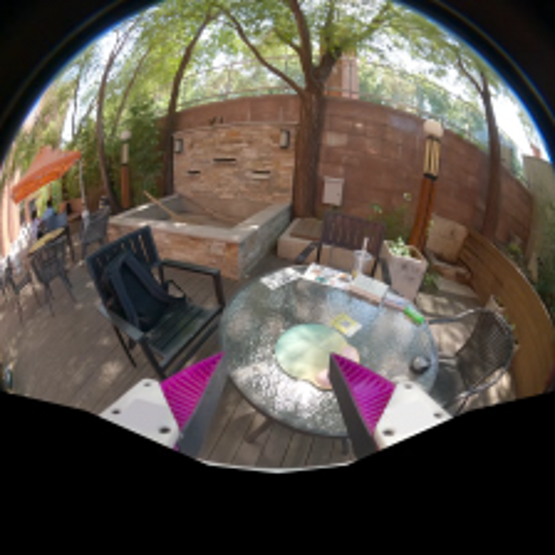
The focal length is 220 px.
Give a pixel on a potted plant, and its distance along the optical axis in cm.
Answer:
(402, 256), 184.9 cm

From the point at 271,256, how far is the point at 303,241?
0.479 m

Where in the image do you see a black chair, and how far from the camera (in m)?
(144, 293), 1.031 m

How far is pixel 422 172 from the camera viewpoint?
2.696 meters

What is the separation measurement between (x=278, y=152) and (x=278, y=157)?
0.087 meters

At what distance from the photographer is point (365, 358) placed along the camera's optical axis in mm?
586

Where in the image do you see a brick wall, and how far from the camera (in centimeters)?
(372, 149), 284.1 centimeters

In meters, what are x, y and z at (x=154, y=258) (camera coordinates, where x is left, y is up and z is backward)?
(0.760, 0.111, -1.187)

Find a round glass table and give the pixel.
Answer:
(249, 397)

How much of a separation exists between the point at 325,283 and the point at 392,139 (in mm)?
3287

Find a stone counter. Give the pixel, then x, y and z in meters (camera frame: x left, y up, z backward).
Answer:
(211,236), at (0.666, 0.406, -2.099)

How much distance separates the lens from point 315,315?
74.7 cm

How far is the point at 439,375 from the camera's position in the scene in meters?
0.846

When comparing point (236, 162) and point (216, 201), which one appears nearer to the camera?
point (236, 162)

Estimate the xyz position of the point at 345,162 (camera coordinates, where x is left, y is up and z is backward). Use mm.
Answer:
(-1120, 1890, -3102)

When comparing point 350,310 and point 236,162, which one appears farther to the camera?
point 236,162

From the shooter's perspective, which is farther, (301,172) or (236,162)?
(236,162)

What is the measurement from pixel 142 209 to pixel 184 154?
1440mm

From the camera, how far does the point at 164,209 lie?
11.127ft

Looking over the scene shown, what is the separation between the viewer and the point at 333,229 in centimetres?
162.6

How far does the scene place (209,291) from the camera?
2.087 m

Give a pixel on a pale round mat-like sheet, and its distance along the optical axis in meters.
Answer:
(318, 348), 0.613 meters

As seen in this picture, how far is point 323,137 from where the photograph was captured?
299.8cm
